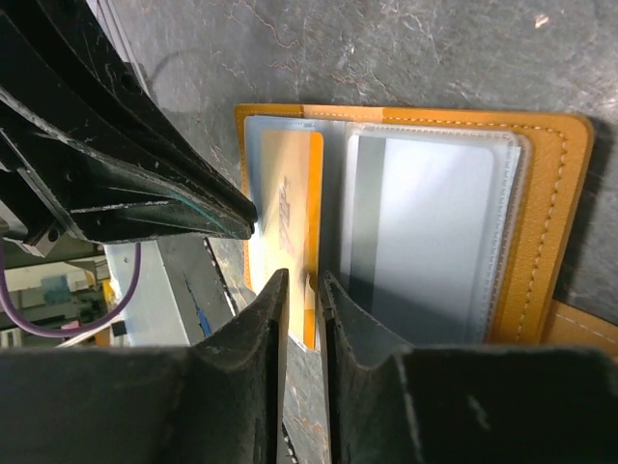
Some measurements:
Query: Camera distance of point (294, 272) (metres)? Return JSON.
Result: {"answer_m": 0.16}
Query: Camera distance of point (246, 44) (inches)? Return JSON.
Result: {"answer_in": 8}
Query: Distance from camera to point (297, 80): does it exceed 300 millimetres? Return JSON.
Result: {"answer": false}
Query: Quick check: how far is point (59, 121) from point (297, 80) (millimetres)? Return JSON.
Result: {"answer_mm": 93}
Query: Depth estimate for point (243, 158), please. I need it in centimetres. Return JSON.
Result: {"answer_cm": 20}
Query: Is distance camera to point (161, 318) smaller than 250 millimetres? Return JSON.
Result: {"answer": false}
